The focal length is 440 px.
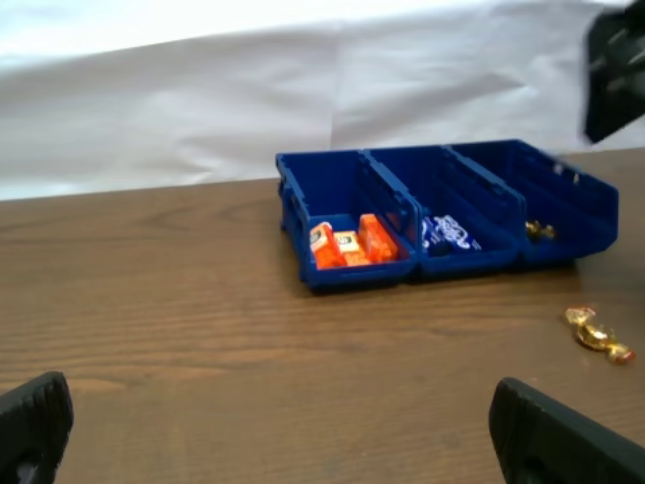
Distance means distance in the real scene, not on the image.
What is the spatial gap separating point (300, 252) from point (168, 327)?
135mm

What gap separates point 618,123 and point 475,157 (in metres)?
0.24

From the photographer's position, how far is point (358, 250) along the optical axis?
1.418 ft

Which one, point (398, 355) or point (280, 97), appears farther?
point (280, 97)

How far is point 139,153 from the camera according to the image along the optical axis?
21.71 inches

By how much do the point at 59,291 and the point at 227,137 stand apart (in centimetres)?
29.2

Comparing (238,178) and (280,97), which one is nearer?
(280,97)

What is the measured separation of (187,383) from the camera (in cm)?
30.4

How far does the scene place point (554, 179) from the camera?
1.594ft

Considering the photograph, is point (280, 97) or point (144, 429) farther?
point (280, 97)

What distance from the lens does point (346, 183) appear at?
0.51 m

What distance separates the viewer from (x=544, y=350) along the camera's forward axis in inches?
14.13

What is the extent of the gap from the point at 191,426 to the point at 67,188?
422 millimetres

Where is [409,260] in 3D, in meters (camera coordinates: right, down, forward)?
(0.074, 0.016, 0.389)

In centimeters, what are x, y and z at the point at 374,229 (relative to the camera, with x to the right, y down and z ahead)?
(4.9, -1.2, 43.2)

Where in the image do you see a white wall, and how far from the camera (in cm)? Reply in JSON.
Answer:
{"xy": [121, 94], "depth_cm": 50.9}

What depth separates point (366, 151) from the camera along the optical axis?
0.49 meters

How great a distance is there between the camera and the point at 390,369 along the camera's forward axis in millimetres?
332
